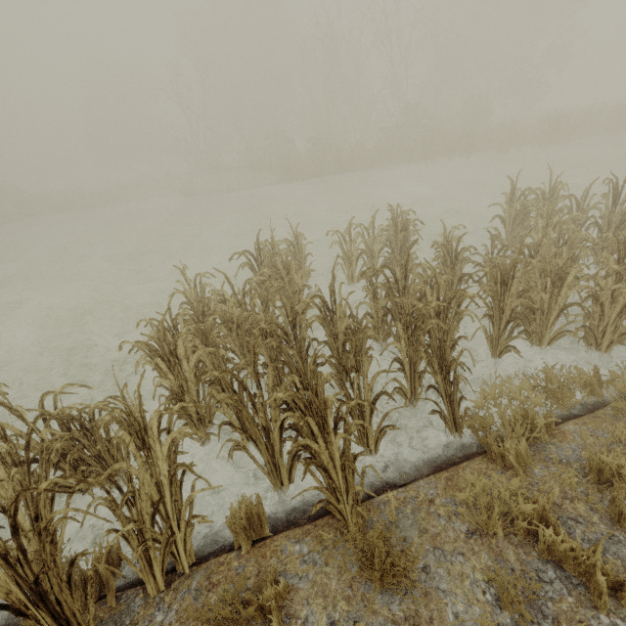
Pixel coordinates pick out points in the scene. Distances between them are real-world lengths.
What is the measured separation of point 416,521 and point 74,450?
11.8 ft

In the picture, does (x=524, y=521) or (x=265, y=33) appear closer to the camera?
(x=524, y=521)

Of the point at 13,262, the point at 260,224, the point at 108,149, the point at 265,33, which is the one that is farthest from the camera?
the point at 108,149

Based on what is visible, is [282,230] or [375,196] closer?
[282,230]

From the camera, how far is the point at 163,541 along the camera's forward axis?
9.19 feet

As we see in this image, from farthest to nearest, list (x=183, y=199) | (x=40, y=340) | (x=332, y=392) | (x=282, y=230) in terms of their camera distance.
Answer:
1. (x=183, y=199)
2. (x=282, y=230)
3. (x=40, y=340)
4. (x=332, y=392)

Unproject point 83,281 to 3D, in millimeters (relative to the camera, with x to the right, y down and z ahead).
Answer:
(-8851, -1227, 12078)

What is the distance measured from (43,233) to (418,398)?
28.6 m

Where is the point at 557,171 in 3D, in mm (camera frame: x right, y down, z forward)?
(11567, -6699, 14836)

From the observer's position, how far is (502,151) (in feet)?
67.3

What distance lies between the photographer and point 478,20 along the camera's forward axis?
113 ft

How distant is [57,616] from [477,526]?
3.24 meters

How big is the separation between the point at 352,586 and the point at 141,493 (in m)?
1.93

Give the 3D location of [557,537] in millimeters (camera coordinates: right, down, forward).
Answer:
(1827, 1681, 2344)

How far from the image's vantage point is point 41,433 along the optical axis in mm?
3230

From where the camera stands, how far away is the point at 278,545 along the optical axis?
293 cm

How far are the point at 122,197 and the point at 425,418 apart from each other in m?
32.8

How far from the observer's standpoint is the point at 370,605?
2225mm

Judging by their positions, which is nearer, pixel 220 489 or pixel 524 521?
pixel 524 521

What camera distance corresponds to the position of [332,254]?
33.8ft

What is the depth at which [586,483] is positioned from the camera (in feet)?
9.38
